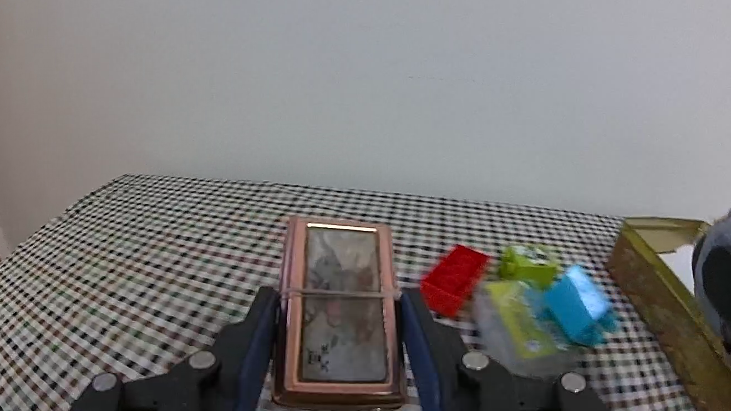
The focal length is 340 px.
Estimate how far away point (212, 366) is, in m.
0.074
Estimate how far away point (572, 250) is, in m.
0.283
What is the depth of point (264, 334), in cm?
9.7
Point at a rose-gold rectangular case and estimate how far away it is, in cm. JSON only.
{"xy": [292, 390], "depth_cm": 9.7}
